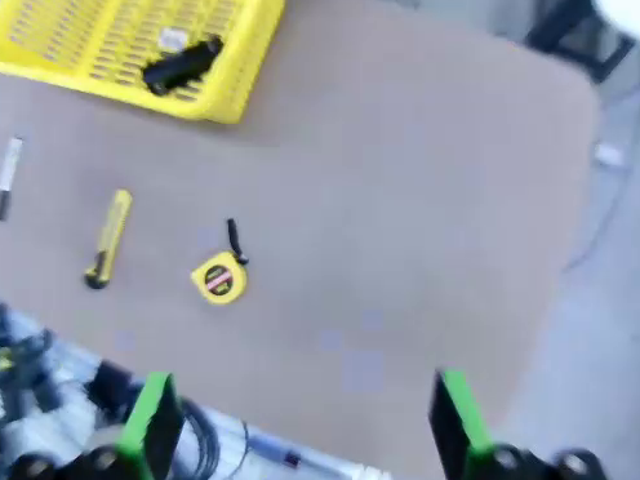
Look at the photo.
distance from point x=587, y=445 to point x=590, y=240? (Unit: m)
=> 0.74 meters
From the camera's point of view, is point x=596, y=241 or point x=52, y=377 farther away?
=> Point x=596, y=241
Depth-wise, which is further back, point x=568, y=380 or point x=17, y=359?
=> Point x=568, y=380
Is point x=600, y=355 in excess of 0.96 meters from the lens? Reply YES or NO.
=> YES
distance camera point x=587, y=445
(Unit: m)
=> 1.38 meters
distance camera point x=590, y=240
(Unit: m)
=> 1.40 meters
